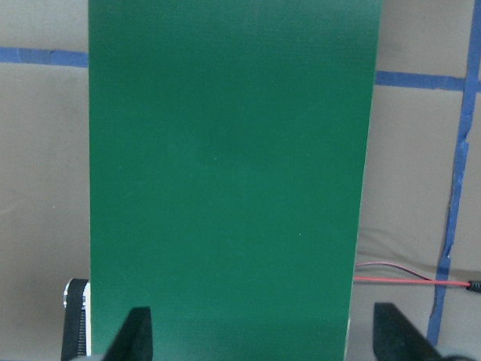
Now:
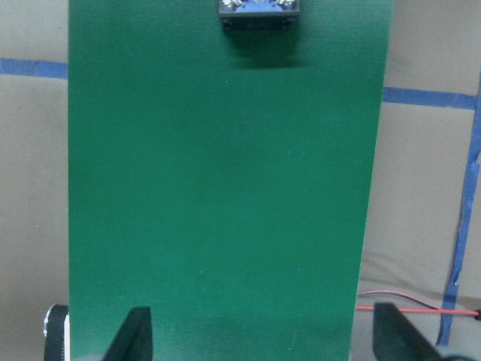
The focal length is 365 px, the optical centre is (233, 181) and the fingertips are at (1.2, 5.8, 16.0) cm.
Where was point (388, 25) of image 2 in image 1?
[378, 18]
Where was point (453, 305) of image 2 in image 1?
[446, 277]
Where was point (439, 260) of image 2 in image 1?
[432, 234]
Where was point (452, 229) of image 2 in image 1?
[443, 204]
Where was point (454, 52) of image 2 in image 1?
[443, 37]
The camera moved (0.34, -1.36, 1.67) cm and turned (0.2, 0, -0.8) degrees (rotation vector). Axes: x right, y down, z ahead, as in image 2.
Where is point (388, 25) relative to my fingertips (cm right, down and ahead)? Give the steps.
Match in image 1: (378, 18)
Lens distortion: small
Without the rotation = (378, 18) rotated by (-0.2, 0, 0.8) degrees = (380, 22)
Parallax in x = 380 - 388 = -8 px, too small to triangulate
Depth by eye: about 16.8 cm
Right of the camera = (x - centre x) * depth / focal length = (388 - 233) * 16.8 / 365 = 7.1 cm
Down from the camera = (y - centre y) * depth / focal length = (25 - 181) * 16.8 / 365 = -7.2 cm
Offset = (right, down, depth) - fingertips = (7.1, -7.2, 16.8) - (1.2, 5.8, 16.0) = (5.9, -13.0, 0.8) cm
If I closed now, would that point be between the fingertips? no
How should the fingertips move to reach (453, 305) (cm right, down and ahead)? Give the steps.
Match in image 1: (446, 277)
Lens distortion: small
Without the rotation = (446, 277) rotated by (-0.2, 0, 0.8) degrees = (445, 281)
Parallax in y = 281 - 305 = -24 px
Pixels from centre = 281 - 181 = 100 px
Depth = (focal length * move down - pixels from centre * move ahead) / parallax = (365 * (-1.36) - 100 * 1.67) / (-24) = (-496.4 - 167) / (-24) = -663.4 / (-24) = 27.6 cm
Right of the camera = (x - centre x) * depth / focal length = (453 - 233) * 27.6 / 365 = 16.6 cm
Down from the camera = (y - centre y) * depth / focal length = (305 - 181) * 27.6 / 365 = 9.4 cm
Offset = (right, down, depth) - fingertips = (16.6, 9.4, 27.6) - (1.2, 5.8, 16.0) = (15.4, 3.6, 11.6) cm
If I closed now, would that point be between the fingertips? no
